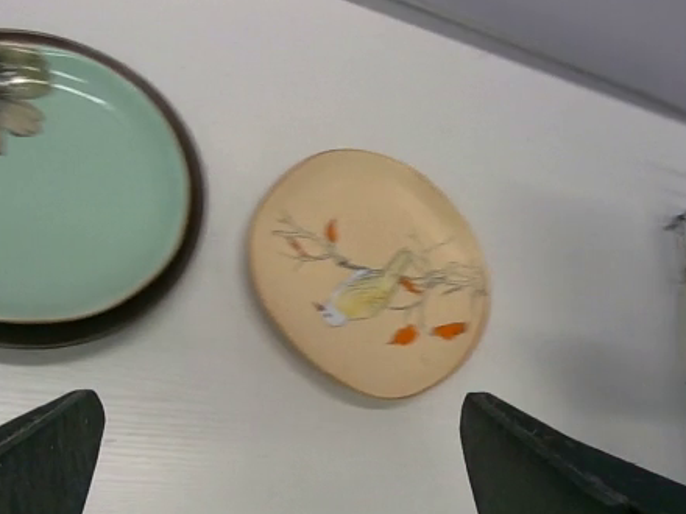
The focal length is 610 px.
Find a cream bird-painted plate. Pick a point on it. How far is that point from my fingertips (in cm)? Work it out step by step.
Where the fingertips would meet: at (281, 403), depth ≈ 14.9 cm
Cream bird-painted plate: at (367, 265), depth ≈ 48.2 cm
Forward = object depth - fingertip depth = 48.2 - 14.9 = 33.3 cm
Right of the fingertips ≈ 5.5 cm
Down from the fingertips ≈ -7.1 cm
Straight-line distance = √(forward² + right² + down²) = √(33.3² + 5.5² + (-7.1)²) = 34.5 cm
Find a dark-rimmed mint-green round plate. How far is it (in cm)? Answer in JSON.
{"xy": [14, 179], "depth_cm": 39.2}
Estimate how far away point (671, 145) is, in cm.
68.9
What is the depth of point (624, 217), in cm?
62.2
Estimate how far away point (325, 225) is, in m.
0.477
